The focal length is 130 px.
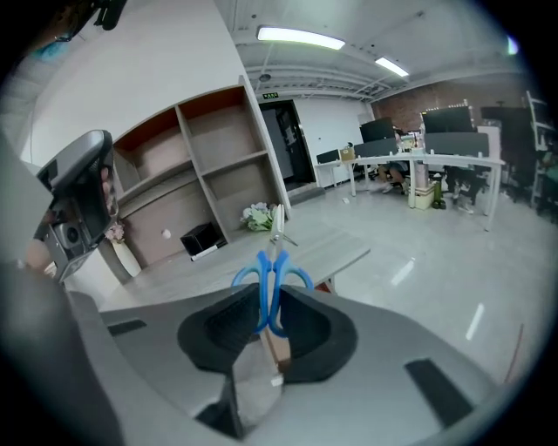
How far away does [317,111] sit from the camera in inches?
116.12

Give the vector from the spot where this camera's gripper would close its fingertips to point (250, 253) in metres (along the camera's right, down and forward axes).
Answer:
(-0.053, 0.040, 0.266)

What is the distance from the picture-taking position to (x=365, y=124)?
163.0 centimetres

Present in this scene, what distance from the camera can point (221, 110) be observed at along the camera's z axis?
0.447 meters

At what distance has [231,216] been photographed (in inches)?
23.32

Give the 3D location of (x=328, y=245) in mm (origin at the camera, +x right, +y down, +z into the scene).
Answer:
(136, 56, 298)

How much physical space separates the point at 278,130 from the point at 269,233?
14.006 ft

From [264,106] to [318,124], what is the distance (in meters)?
1.554

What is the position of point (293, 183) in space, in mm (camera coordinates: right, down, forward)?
(689, -1214, 4015)

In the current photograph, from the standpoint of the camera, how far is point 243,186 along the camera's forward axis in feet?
1.874

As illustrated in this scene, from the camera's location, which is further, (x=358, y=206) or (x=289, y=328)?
(x=358, y=206)

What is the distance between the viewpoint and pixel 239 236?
521mm

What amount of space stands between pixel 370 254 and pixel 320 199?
221.7 cm

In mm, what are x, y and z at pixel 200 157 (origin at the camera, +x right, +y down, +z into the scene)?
(-293, -270, 480)

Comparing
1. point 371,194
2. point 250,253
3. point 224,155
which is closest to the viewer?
point 250,253

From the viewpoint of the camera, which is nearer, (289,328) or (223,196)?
(289,328)

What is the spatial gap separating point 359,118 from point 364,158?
2923mm

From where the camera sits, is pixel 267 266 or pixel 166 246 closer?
pixel 267 266

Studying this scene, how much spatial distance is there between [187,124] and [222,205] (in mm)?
382

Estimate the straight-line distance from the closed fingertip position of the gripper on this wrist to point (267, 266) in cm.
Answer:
1.7

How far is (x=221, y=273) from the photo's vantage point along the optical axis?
0.324 metres

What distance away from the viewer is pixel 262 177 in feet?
1.901

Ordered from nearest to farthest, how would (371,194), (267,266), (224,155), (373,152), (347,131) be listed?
(267,266), (224,155), (373,152), (371,194), (347,131)

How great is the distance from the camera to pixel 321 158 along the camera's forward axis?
3052 mm

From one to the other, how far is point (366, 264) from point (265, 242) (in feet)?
3.449

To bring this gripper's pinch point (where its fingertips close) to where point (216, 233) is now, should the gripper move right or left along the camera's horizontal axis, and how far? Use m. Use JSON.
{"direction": "left", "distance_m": 0.235}

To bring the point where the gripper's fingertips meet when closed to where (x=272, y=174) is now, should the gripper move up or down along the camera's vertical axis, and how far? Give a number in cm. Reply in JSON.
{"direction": "up", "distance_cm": 23.6}
